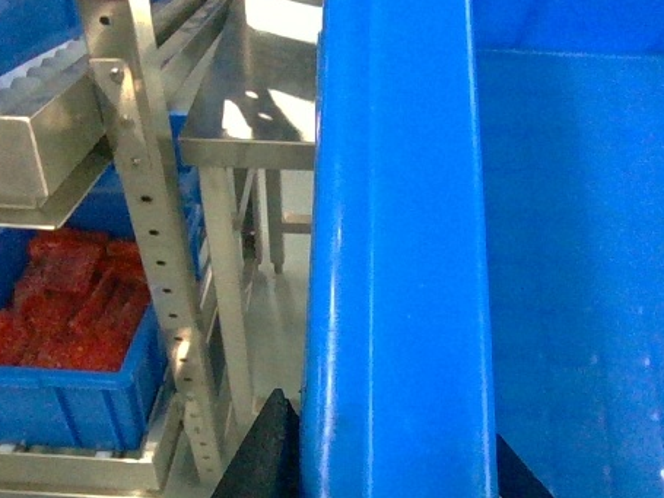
Compared with the point at x=334, y=478, is the point at x=539, y=291 closer to the camera?
Answer:
No
What distance separates the point at x=464, y=495 from the camera?
Answer:
Approximately 65mm
Report the depth value at the point at x=488, y=400.
Answer:
Approximately 68mm
Report the point-to-point distance between the point at x=539, y=291 and the point at x=51, y=41.
Answer:
Approximately 640mm
Which is farther out, the point at x=654, y=378 or the point at x=51, y=41?
Answer:
The point at x=51, y=41
